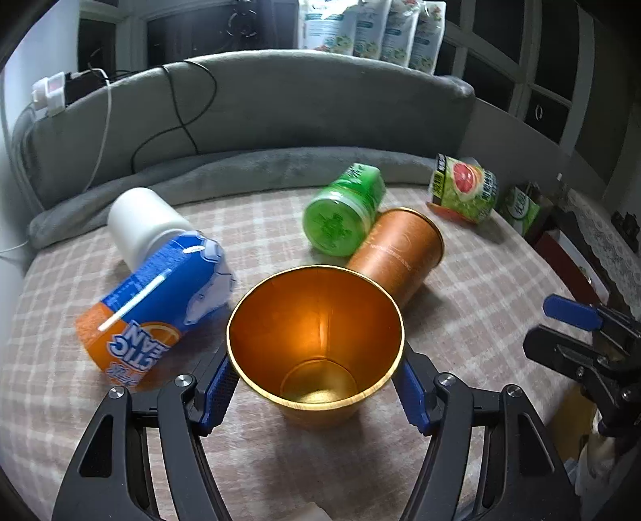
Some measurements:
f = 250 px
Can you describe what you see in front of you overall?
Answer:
Your black gripper with blue pads is at a shiny gold cup above a checked cloth. Behind it lie a blue and orange carton, a white cylindrical container, a green-capped container, a copper-coloured cup and a colourful packet. A grey padded backrest with cables over it runs along the back, with several pouches standing on top and windows beyond.
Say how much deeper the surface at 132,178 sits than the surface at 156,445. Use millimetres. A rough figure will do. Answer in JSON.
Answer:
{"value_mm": 154}
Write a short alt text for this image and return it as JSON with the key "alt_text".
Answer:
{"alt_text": "A black robot gripper with blue pads at a metallic gold cup, with other containers lying on a checked cloth."}
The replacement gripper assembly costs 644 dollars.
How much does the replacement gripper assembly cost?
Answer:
The replacement gripper assembly costs 644 dollars.
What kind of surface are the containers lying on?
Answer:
They are lying on a padded surface covered with a pale checked cloth.
